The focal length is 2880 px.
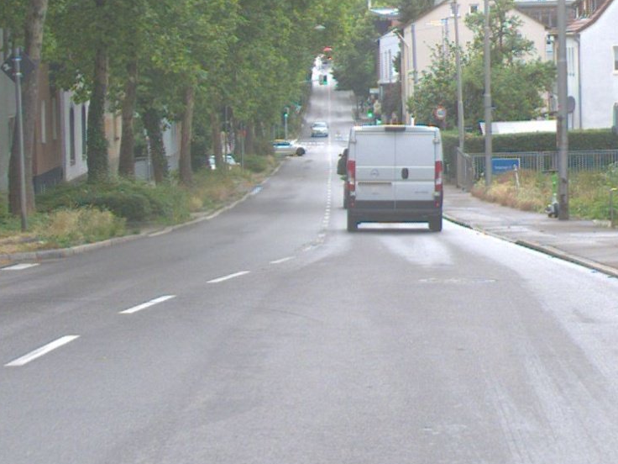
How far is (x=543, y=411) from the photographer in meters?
15.4

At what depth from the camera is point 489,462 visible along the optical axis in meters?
13.0

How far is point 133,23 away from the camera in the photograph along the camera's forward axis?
60.0 meters

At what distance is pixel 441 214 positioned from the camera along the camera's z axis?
60764 mm

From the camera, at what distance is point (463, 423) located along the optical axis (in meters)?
14.7

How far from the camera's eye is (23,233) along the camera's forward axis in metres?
40.8

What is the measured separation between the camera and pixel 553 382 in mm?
17396

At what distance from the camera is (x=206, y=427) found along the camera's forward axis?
14600 millimetres
